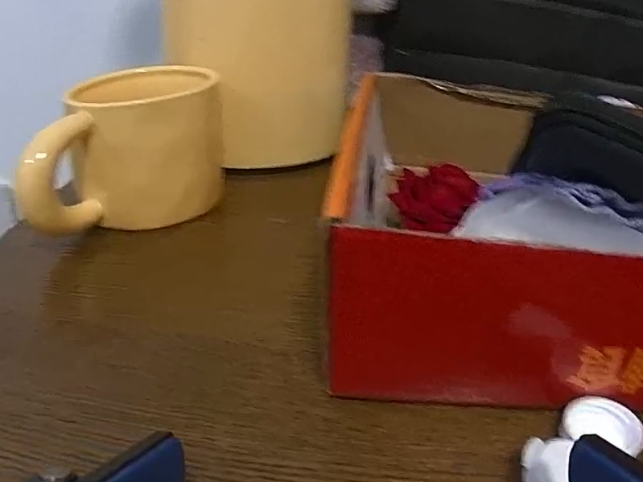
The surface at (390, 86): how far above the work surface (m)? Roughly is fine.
0.06 m
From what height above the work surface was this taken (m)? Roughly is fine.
0.15 m
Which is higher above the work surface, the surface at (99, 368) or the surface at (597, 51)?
the surface at (597, 51)
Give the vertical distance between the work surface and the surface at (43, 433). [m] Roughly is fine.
0.00 m
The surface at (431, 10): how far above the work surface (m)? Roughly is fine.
0.10 m
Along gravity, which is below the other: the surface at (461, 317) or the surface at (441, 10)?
the surface at (461, 317)
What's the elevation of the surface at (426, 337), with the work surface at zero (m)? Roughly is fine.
0.03 m
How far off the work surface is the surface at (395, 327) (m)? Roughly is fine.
0.04 m
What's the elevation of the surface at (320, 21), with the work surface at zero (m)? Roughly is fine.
0.10 m
